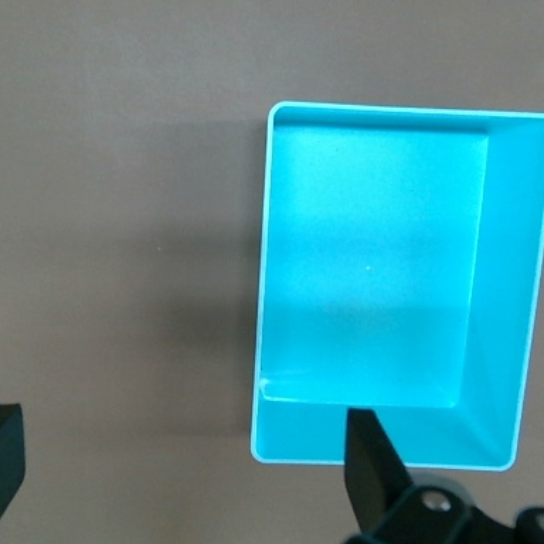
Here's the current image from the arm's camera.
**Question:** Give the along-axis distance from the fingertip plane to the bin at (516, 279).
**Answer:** 12.9 in

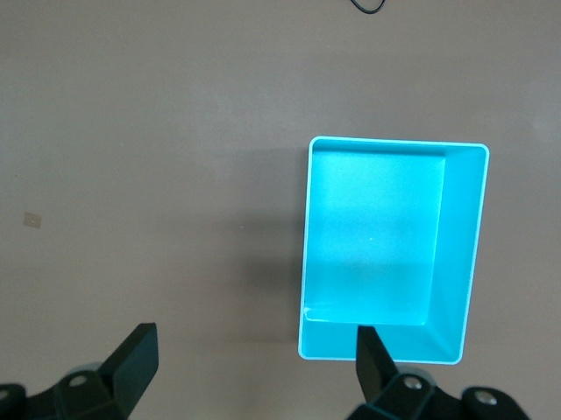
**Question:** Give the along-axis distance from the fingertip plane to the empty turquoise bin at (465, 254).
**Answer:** 12.6 in

